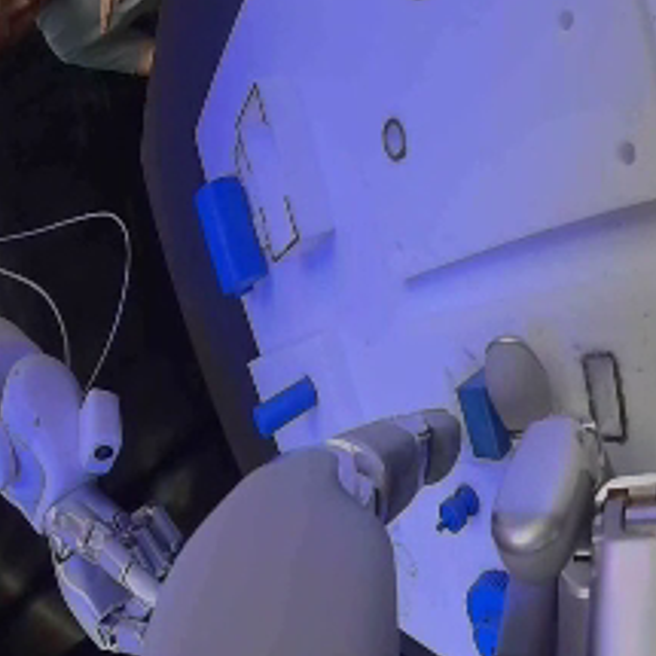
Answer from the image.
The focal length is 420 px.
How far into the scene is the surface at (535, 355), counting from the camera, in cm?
11.9 cm.

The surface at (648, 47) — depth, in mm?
70 mm.

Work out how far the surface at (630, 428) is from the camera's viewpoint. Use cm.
9.5 cm.

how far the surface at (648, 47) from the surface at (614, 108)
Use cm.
1.5 cm.

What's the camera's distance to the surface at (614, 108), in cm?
8.0 cm.

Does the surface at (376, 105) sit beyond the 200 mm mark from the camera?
No.

